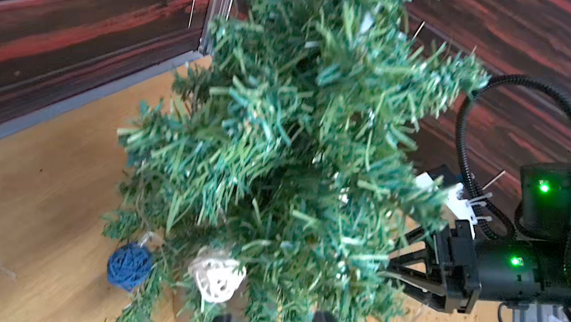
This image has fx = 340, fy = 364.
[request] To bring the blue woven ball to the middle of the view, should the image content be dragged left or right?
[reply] right
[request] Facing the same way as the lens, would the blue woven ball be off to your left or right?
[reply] left
